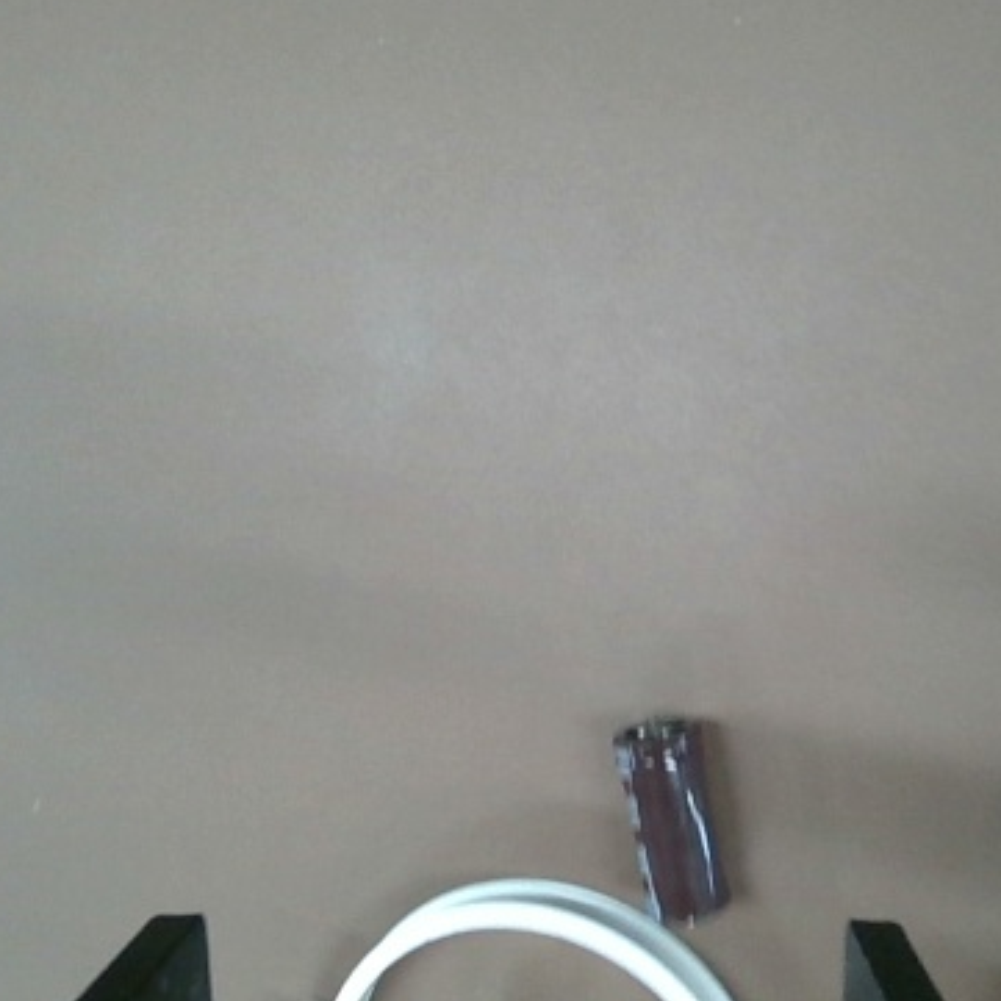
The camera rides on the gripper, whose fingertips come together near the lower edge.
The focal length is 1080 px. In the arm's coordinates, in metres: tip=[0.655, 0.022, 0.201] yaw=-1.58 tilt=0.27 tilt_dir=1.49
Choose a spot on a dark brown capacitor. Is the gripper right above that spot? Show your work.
Dark brown capacitor: at (661, 761)
Spot straight below the gripper: (725, 713)
Error right in the picture: about -0.018 m
Error up in the picture: about -0.012 m
Picture right, in the arm's axes = (cos(yaw), sin(yaw)) = (cos(-1.58), sin(-1.58)) = (-0.009, -1.000)
Picture up, in the arm's axes = (-sin(yaw), cos(yaw)) = (1.000, -0.009)
Move = error right * picture right + error up * picture up = -0.018 * (-0.009, -1.000) + (-0.012) * (1.000, -0.009) = (-0.012, 0.018) m
Target = tip + move = (0.655, 0.022) + (-0.012, 0.018) = (0.643, 0.040) m
Distance to move = sqrt((-0.012)^2 + 0.018^2) = 0.022 m
Lined up (within 0.02 m)? 0.022 >= 0.02, so no
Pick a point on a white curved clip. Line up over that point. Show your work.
White curved clip: at (569, 913)
Spot straight below the gripper: (725, 713)
Error right in the picture: about -0.050 m
Error up in the picture: about -0.066 m
Picture right, in the arm's axes = (cos(yaw), sin(yaw)) = (cos(-1.58), sin(-1.58)) = (-0.009, -1.000)
Picture up, in the arm's axes = (-sin(yaw), cos(yaw)) = (1.000, -0.009)
Move = error right * picture right + error up * picture up = -0.050 * (-0.009, -1.000) + (-0.066) * (1.000, -0.009) = (-0.066, 0.051) m
Target = tip + move = (0.655, 0.022) + (-0.066, 0.051) = (0.589, 0.073) m
Distance to move = sqrt((-0.066)^2 + 0.051^2) = 0.083 m
Lined up before moving (within 0.02 m)? 0.083 >= 0.02, so no
